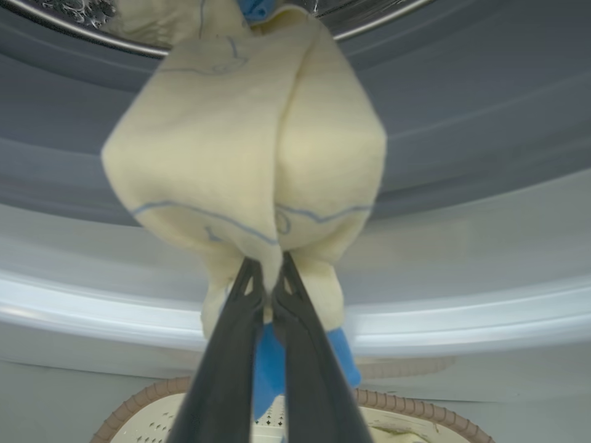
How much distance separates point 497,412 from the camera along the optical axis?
14.25 inches

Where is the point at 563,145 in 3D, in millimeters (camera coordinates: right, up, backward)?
(70, 20, -82)

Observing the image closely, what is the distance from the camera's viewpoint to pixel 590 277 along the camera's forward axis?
123mm

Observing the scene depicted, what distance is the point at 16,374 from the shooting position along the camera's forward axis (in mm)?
308

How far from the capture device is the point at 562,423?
375 millimetres

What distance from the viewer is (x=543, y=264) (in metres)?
0.123

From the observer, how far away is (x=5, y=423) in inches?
11.24

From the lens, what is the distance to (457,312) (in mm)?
136

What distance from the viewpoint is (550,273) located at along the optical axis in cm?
12.6

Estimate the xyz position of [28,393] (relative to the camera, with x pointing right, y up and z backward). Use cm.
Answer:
(-29.1, -18.9, -30.2)

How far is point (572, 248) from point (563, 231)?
12 mm
